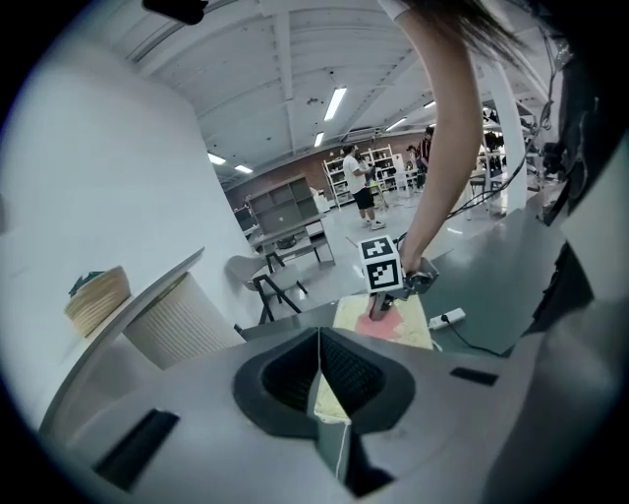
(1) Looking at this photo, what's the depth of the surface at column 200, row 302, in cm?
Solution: 36.8
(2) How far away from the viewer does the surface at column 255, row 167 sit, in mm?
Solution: 4408
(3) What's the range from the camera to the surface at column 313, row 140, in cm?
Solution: 445.6
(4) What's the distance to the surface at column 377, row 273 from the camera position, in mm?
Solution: 240
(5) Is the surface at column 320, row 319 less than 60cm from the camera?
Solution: nope
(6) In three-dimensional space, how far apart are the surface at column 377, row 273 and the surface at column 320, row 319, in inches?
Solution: 33.3
